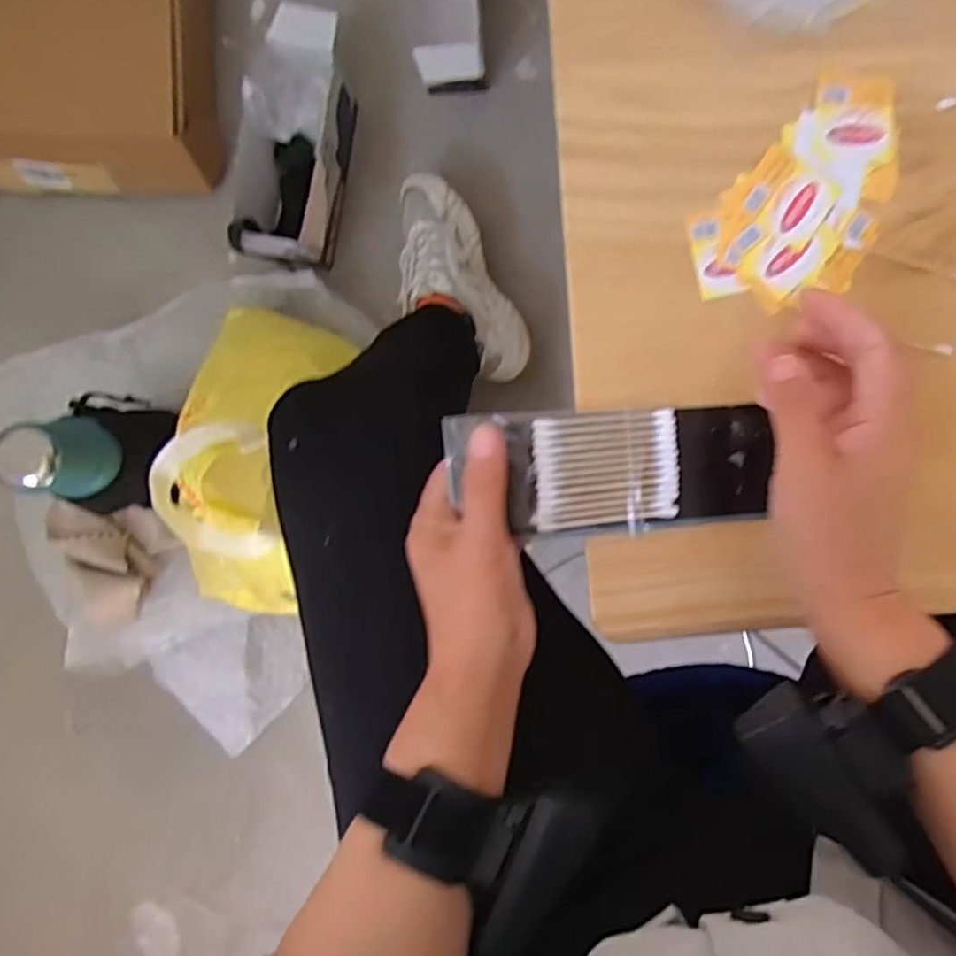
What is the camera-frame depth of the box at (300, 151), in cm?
76.4
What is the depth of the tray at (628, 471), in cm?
33.4
